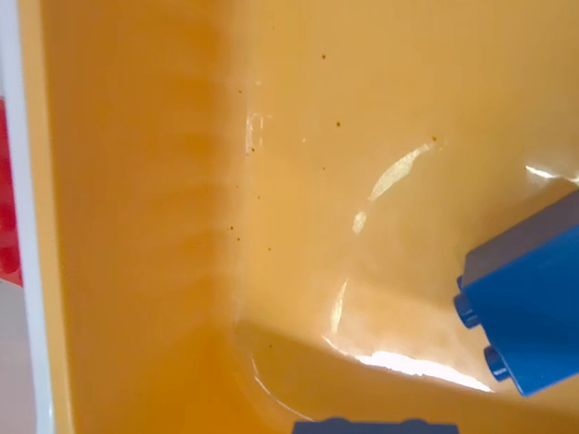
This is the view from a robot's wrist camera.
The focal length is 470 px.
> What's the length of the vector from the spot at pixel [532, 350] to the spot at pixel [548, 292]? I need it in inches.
0.6 in
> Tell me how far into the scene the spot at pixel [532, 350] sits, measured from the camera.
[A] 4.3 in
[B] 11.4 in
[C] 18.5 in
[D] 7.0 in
A
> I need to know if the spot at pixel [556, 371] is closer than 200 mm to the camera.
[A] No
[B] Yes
B
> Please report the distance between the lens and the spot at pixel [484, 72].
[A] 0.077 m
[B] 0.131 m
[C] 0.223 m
B
